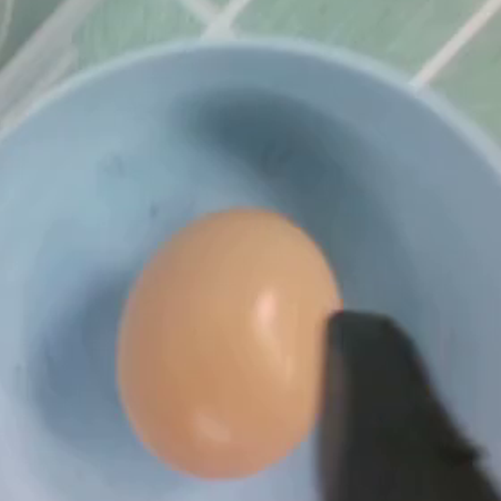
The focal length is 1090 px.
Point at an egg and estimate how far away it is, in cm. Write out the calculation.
Pixel: (220, 351)
Edge pixels: (198, 477), (250, 210)
Size in the image = sqrt((250 - 198)**2 + (477 - 210)**2) = 272 px
Real size ~ 4.9 cm
Distance = focal length * real size / size in the image = 1090 * 4.9 / 272 = 19.6 cm
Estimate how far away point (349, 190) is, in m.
0.217
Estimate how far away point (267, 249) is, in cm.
19.3
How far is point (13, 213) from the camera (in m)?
0.209
